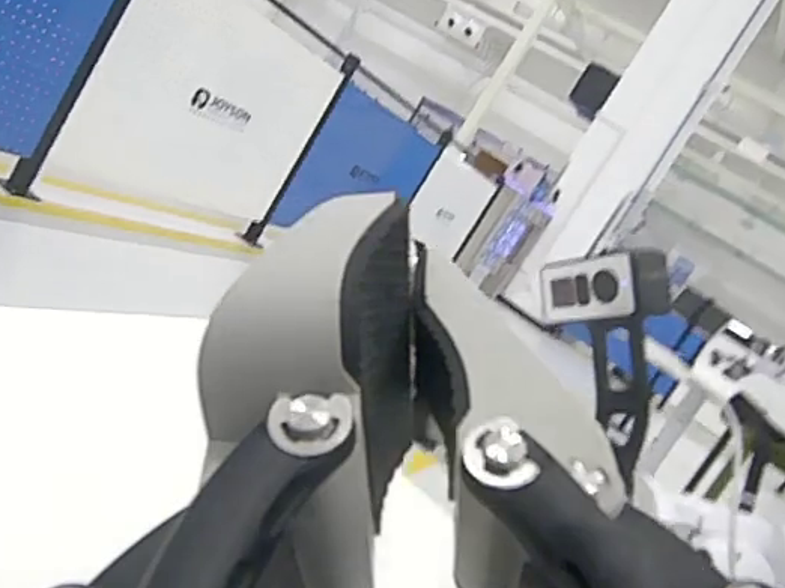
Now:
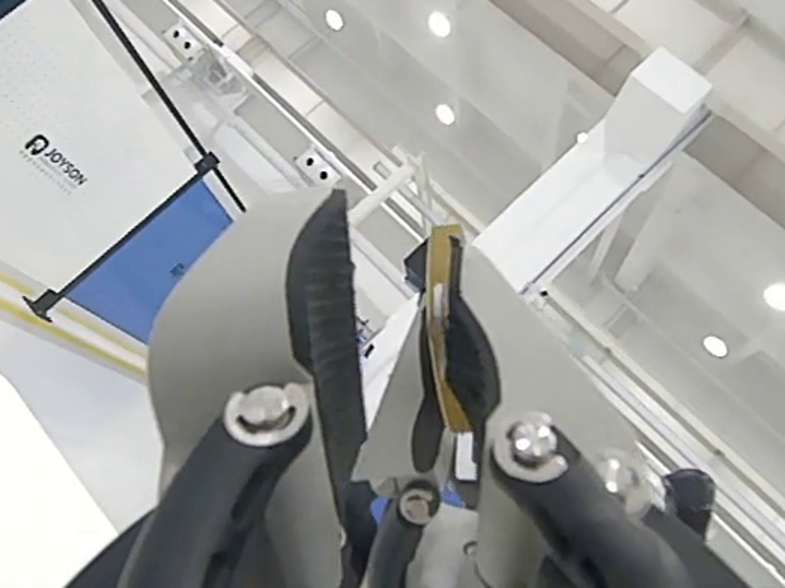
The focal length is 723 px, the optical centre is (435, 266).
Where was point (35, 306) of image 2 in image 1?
[247, 238]
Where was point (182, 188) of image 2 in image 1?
[336, 95]
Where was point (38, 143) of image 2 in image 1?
[201, 96]
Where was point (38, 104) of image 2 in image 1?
[189, 60]
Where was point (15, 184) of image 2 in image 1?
[197, 137]
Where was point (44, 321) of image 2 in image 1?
[259, 247]
